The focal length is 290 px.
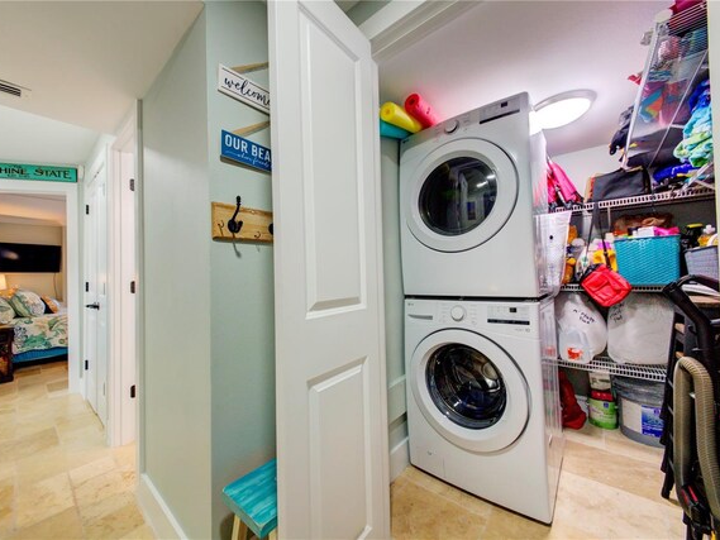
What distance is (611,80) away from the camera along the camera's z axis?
5.65 feet

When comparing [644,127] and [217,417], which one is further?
[644,127]

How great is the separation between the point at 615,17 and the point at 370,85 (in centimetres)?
111

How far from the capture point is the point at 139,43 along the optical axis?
1067mm

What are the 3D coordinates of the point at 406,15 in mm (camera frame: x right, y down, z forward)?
(159, -894, 1038)

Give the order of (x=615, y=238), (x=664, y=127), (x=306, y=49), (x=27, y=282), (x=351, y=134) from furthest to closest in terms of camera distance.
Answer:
(x=27, y=282)
(x=615, y=238)
(x=664, y=127)
(x=351, y=134)
(x=306, y=49)

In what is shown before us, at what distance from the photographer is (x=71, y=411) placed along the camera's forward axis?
234cm

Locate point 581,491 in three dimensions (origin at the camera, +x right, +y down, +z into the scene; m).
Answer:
(1.07, 1.08, 1.49)

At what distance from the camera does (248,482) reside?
2.98 ft

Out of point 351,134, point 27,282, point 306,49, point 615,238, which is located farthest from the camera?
point 27,282

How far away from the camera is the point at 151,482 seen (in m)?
1.31

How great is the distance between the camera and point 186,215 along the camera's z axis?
39.7 inches

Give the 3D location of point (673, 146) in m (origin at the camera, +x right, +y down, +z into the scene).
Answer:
(1.75, -0.70, 1.74)

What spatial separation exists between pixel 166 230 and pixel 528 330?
1553 millimetres

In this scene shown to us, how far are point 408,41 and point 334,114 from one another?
0.49 metres

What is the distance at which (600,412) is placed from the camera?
2106 mm

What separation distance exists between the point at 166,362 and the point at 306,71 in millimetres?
1200

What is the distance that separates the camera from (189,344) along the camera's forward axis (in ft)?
3.30

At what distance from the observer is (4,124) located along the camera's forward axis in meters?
1.89

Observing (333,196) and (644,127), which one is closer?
(333,196)

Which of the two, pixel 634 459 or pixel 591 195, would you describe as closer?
pixel 634 459

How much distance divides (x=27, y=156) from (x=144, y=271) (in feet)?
7.67

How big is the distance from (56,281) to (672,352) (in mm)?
8810
